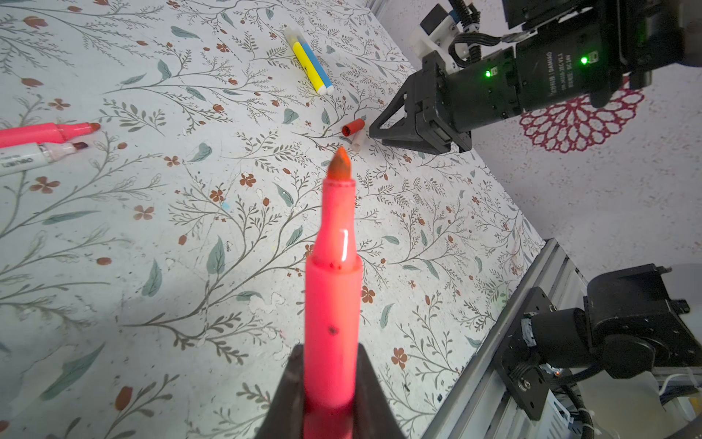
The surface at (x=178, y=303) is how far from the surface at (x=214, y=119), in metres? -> 0.185
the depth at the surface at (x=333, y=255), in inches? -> 2.4
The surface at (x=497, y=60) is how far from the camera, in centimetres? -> 21.4
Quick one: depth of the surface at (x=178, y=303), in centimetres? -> 18.3
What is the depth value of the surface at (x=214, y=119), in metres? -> 0.273
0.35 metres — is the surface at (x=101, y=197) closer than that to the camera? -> yep
